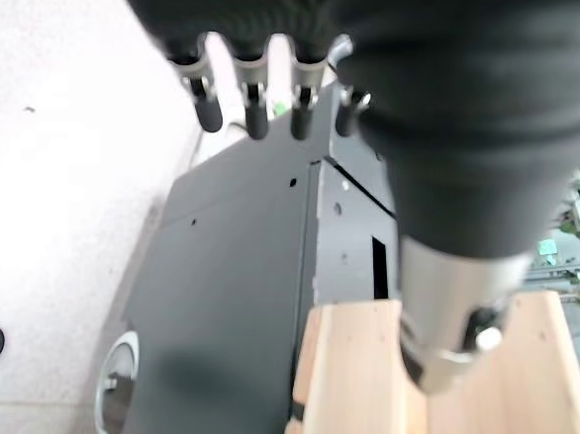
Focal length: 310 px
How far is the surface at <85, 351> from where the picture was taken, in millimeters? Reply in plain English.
The surface at <85, 351> sits 520 millimeters from the camera.

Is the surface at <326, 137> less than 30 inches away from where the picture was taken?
yes

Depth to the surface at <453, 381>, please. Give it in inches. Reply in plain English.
The surface at <453, 381> is at a depth of 3.4 inches.

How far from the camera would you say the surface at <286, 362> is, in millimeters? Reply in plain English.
The surface at <286, 362> lies at roughly 233 millimeters from the camera.

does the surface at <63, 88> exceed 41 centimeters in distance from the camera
yes

